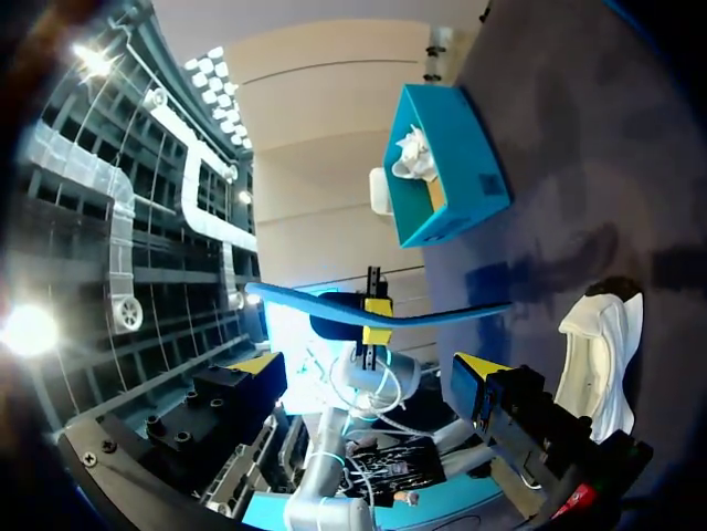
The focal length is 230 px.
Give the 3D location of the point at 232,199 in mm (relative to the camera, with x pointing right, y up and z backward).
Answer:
(-3550, 1872, -5081)

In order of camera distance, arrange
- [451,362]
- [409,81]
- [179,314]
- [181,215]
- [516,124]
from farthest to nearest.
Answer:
[179,314] > [181,215] > [409,81] > [451,362] > [516,124]

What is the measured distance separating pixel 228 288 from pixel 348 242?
4144 millimetres

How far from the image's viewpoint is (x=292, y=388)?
1703mm

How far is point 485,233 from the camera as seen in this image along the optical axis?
471mm

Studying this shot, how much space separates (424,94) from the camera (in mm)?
368

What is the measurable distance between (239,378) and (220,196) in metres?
6.252

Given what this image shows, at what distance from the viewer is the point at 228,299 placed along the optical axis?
4735 mm

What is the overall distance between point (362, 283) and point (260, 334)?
15.662ft

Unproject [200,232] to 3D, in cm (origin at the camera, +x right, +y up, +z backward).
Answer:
(-338.1, 78.1, -372.0)

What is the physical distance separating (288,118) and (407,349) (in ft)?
8.267

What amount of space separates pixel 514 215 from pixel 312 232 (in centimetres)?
186.2

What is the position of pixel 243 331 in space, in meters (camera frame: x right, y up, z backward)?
(-3.398, -1.602, -5.490)

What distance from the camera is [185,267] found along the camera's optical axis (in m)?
3.705

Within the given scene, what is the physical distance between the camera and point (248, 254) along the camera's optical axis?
18.562 ft

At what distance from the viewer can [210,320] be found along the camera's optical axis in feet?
14.581

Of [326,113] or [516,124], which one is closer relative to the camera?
[516,124]

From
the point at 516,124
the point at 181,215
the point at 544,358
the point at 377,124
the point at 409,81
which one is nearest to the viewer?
the point at 516,124

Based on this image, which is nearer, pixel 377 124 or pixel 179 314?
pixel 377 124

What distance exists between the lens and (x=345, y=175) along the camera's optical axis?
2.058 m

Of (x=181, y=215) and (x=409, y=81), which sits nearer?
(x=409, y=81)

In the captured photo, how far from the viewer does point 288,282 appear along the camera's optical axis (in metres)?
2.012

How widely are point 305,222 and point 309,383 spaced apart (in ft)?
4.590
